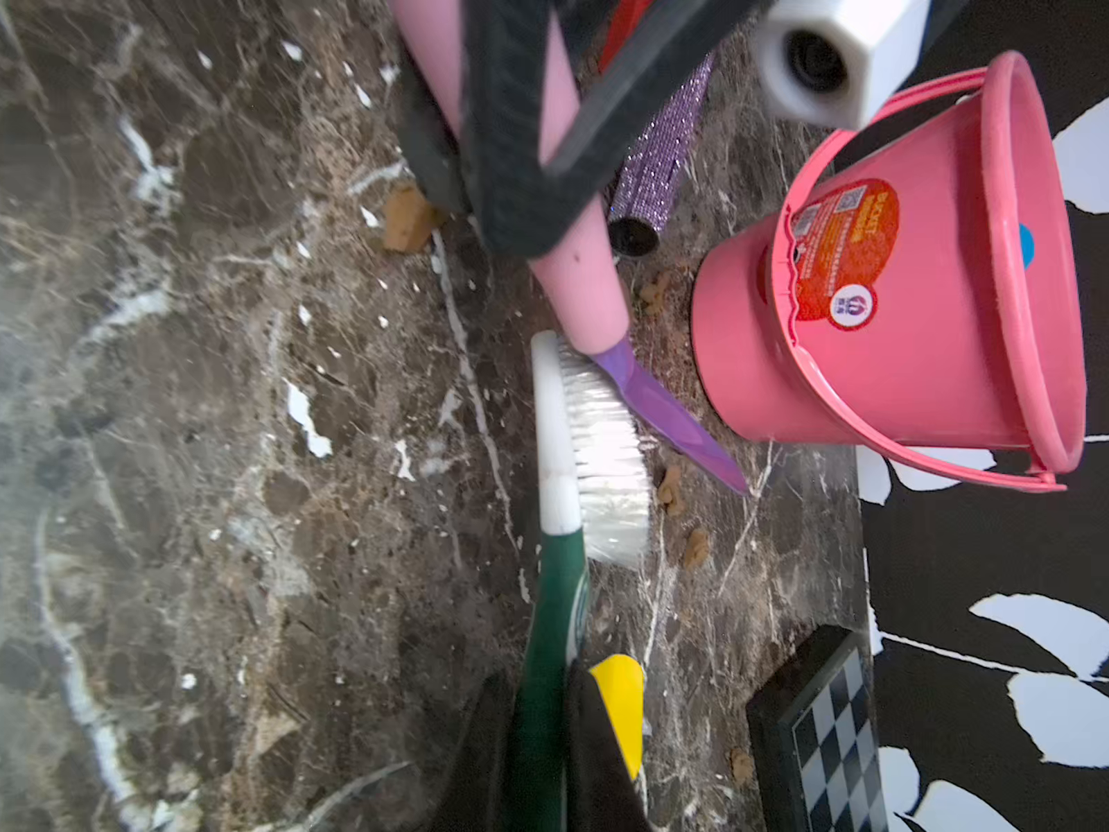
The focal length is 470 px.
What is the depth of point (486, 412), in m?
0.246
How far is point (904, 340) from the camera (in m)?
0.241
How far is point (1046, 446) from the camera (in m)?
0.220
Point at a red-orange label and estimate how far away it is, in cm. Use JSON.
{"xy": [843, 229], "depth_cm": 26.1}
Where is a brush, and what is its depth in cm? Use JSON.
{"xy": [589, 457], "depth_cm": 12.3}
